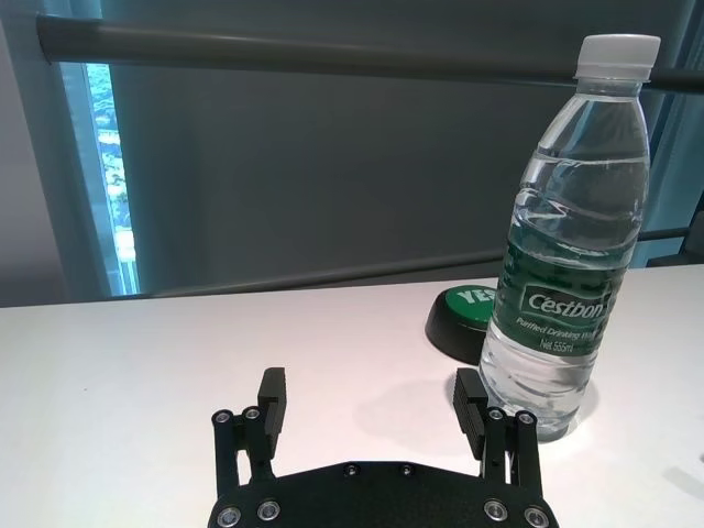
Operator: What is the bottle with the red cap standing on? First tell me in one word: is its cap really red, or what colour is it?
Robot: White
Operator: Could you estimate how far the spot at (413, 119) is from the camera? Roughly is fine. Write numbers in words.
Robot: eighty-four centimetres
Operator: Would you say the bottle located at (561, 276) lies more than 50 centimetres from where the camera is? True or false?
Robot: false
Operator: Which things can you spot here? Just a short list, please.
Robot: Gripper, bottle, button, table, bars, dark panels
Operator: I want to know how far the spot at (680, 109) is from the camera. Roughly is fine. Write numbers in words.
Robot: one hundred nine centimetres
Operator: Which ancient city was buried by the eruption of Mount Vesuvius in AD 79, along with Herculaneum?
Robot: Pompeii
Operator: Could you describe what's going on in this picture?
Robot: A black two-jawed gripper reaches over a white tabletop toward a clear plastic water bottle and a round button. Behind the table there are dark grey panels or blinds with horizontal bars, and daylight comes through a narrow gap on the left.
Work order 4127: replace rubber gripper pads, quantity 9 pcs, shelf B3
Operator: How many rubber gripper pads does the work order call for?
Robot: 9 pcs
